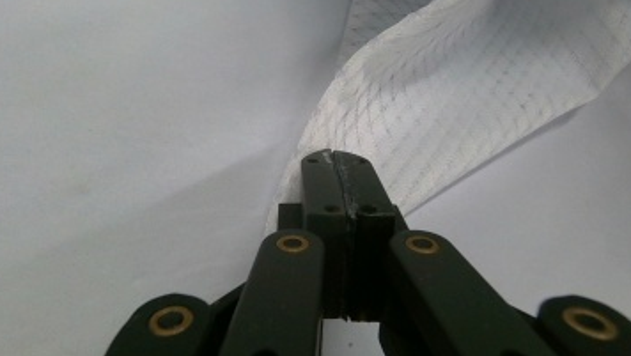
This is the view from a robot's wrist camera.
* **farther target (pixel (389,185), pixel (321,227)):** pixel (389,185)
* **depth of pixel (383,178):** 116 mm
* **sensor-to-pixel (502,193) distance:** 137 mm
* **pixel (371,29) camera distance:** 141 mm
